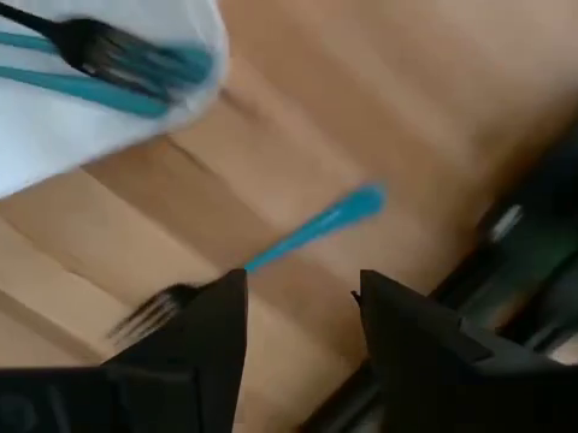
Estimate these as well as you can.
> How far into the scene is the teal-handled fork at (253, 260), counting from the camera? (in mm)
236 mm
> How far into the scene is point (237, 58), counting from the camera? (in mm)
207 mm
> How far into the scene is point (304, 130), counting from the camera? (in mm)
220 mm
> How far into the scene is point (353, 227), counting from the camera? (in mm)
237 mm
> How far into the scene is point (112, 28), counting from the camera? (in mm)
190 mm
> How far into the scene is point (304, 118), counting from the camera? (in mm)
218 mm
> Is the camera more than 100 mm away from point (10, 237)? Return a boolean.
true
